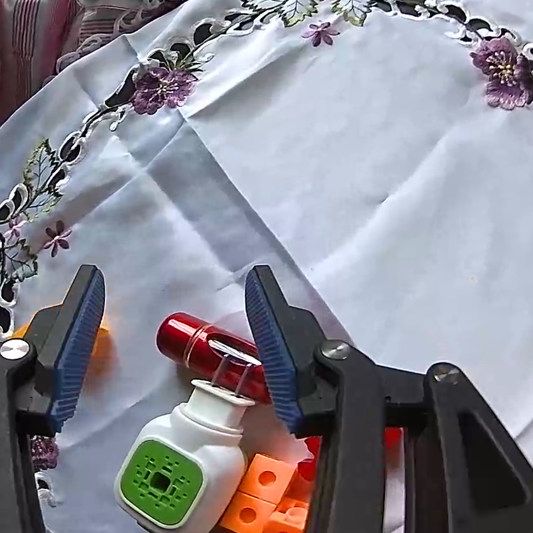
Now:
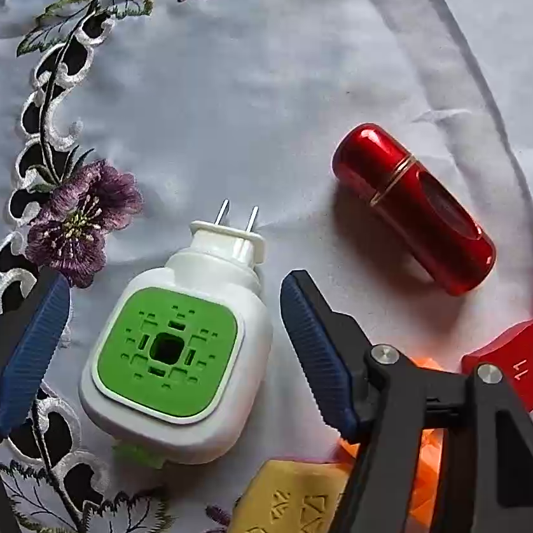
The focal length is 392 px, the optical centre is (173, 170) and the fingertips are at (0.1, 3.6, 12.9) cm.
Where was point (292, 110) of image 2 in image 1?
[130, 317]
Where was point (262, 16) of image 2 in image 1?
[103, 250]
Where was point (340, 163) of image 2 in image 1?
[161, 348]
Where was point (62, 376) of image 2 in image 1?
[59, 524]
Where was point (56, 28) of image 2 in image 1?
out of view
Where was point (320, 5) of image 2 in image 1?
[137, 224]
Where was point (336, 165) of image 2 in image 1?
[160, 349]
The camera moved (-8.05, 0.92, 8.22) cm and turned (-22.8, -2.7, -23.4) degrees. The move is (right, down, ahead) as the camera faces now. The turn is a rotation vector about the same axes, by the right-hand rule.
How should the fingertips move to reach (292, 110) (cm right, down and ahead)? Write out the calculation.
In image 1: (130, 317)
Lens distortion: too large to triangulate
Depth: about 16.6 cm
Right of the camera: about 5.3 cm
Down from the camera: about -2.6 cm
Offset = (right, down, depth) - fingertips = (5.3, -2.6, 16.6) - (0.1, 3.6, 12.9) = (5.2, -6.2, 3.7) cm
Is that point where the fingertips would close? no
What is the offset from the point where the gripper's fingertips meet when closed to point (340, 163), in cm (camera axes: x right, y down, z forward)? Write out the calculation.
In image 1: (161, 348)
Lens distortion: too large to triangulate
Depth: about 13.6 cm
Right of the camera: about 6.2 cm
Down from the camera: about -0.2 cm
Offset = (right, down, depth) - fingertips = (6.2, -0.2, 13.6) - (0.1, 3.6, 12.9) = (6.1, -3.8, 0.7) cm
Is that point where the fingertips would close? no
